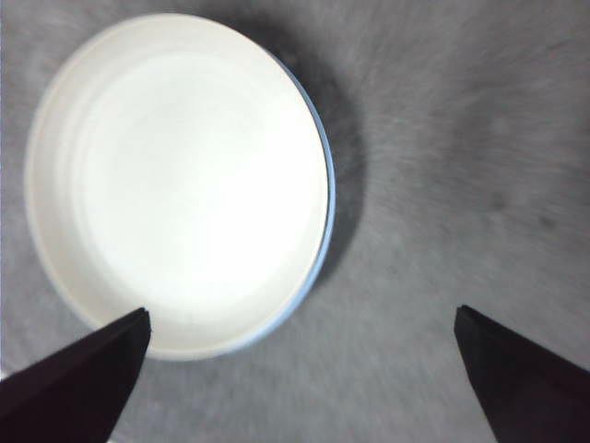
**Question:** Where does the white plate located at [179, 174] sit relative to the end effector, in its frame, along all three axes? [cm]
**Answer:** 8.0 to the left, 0.2 up, 15.7 forward

